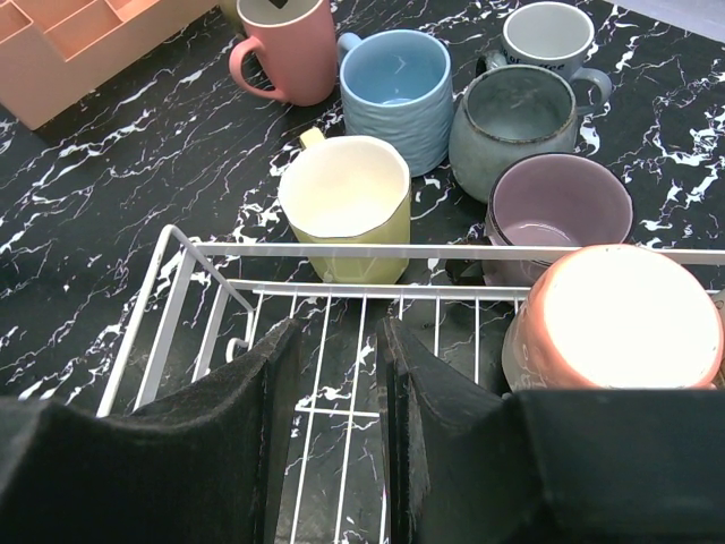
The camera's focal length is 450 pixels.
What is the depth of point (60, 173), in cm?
47.8
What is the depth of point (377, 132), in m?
0.362
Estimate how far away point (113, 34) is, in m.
0.511
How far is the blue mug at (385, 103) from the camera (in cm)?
36.8
